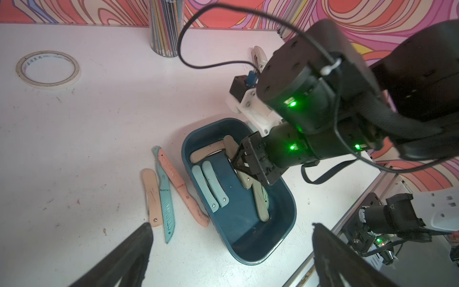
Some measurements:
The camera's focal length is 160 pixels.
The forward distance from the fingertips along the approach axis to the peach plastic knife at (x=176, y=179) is 18.2 centimetres.
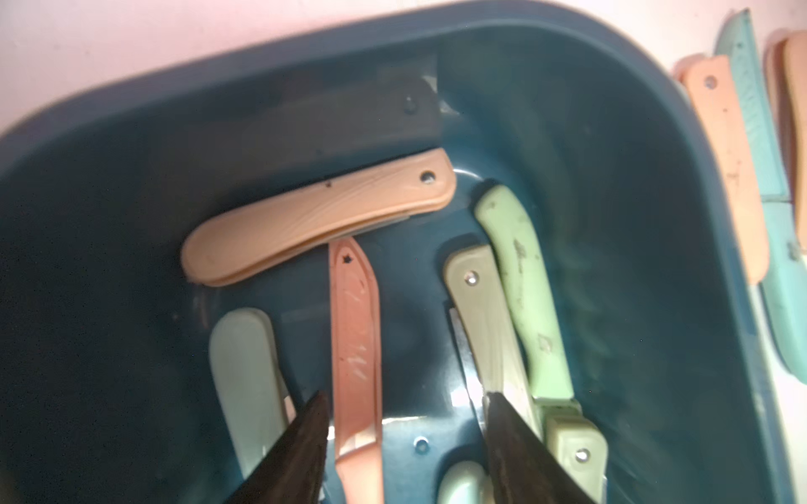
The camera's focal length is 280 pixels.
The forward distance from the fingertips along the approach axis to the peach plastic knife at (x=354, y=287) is 2.8 centimetres.
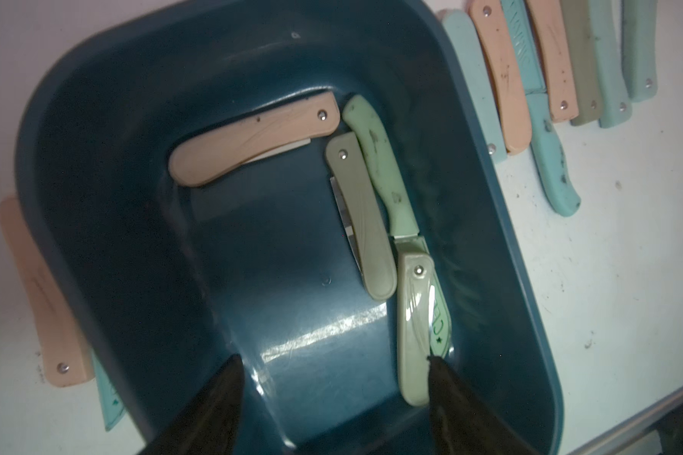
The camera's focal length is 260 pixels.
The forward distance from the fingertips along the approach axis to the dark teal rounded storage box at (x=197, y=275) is 5.7 centimetres.
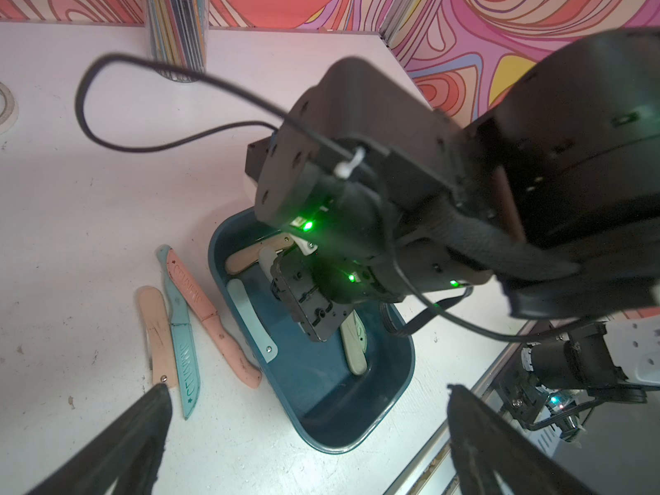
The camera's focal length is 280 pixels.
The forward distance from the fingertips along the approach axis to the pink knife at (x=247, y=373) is 14.0 centimetres.
